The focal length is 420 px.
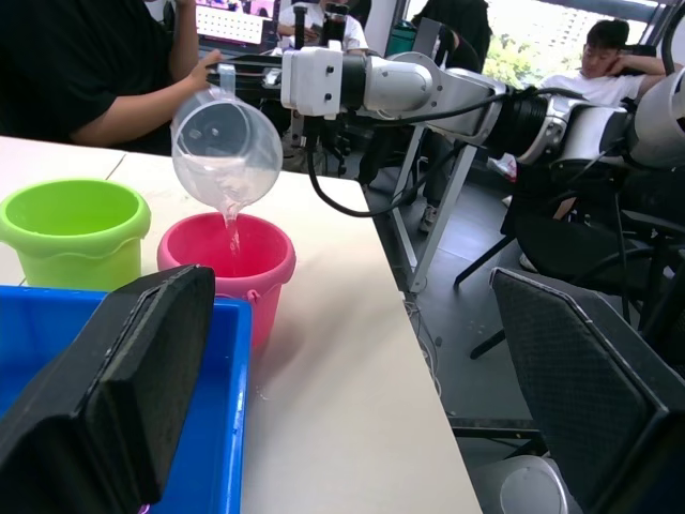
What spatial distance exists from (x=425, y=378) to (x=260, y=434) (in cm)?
15.8

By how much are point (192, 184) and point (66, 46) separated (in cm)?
72.0

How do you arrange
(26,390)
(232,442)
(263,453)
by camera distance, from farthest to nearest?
(263,453) → (232,442) → (26,390)

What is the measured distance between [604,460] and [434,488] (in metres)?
0.265

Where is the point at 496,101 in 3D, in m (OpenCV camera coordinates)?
(0.134, -0.135, 0.364)

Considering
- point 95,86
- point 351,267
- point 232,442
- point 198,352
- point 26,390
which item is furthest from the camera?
point 95,86

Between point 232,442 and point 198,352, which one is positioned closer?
point 198,352

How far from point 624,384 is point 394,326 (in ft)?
1.245

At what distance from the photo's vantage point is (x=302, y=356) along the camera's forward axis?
378 millimetres

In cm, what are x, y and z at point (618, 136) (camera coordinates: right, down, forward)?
(23.2, -10.0, 34.8)

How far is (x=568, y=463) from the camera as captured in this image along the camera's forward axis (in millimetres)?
73

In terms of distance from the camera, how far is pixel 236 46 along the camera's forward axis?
45.79 inches

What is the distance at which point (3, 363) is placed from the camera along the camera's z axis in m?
0.286

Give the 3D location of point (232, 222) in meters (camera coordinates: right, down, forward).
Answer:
(-0.093, -0.028, 0.357)

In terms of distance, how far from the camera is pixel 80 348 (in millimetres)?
61

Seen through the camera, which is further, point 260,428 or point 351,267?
point 351,267

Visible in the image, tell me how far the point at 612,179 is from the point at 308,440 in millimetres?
341

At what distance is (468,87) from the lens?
14.09 inches

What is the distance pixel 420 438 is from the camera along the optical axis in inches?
12.84

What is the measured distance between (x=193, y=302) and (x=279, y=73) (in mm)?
293

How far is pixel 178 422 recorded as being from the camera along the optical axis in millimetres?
76

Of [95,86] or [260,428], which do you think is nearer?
[260,428]

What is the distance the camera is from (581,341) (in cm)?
6.8
